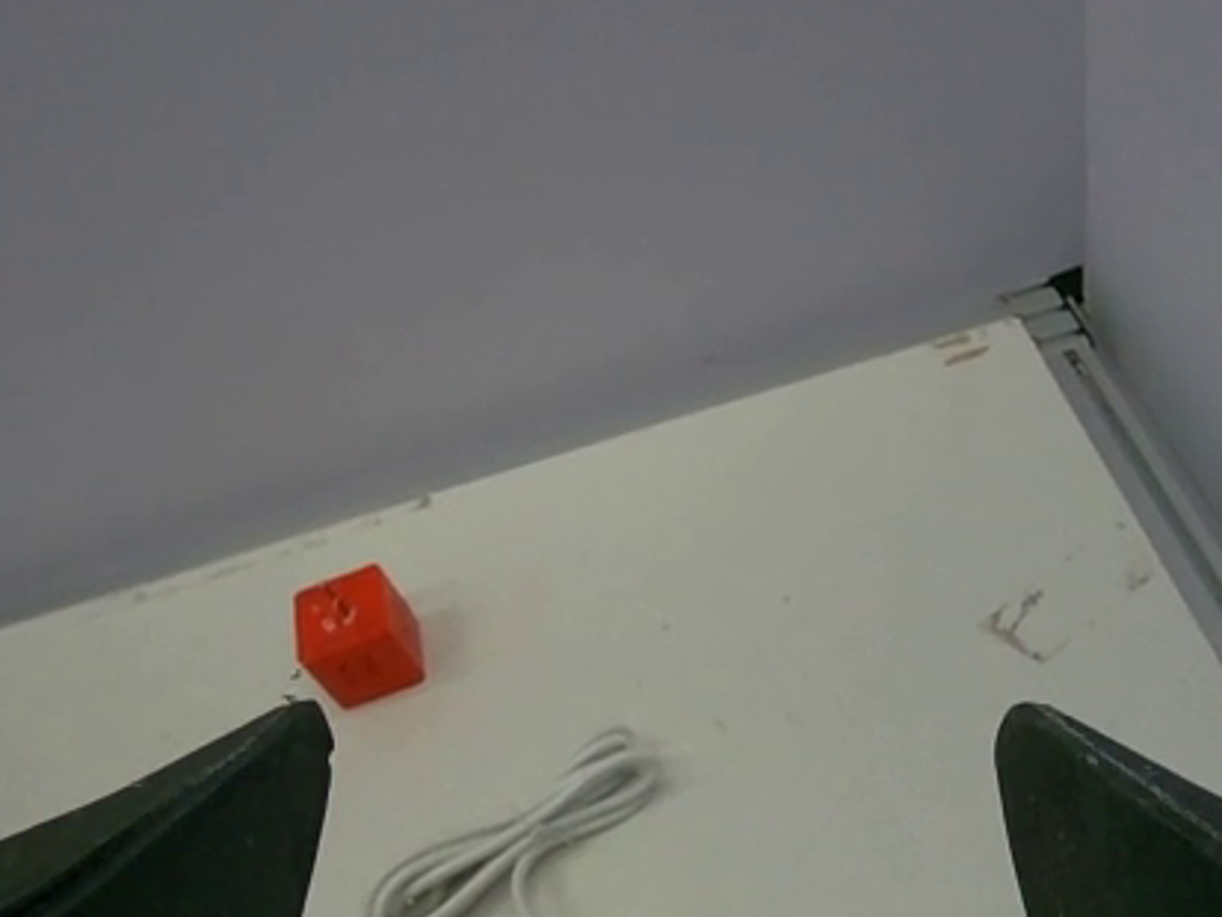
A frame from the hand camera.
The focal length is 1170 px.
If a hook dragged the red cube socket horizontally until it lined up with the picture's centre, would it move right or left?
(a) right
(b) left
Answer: (a) right
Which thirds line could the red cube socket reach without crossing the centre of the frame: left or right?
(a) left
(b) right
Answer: (a) left
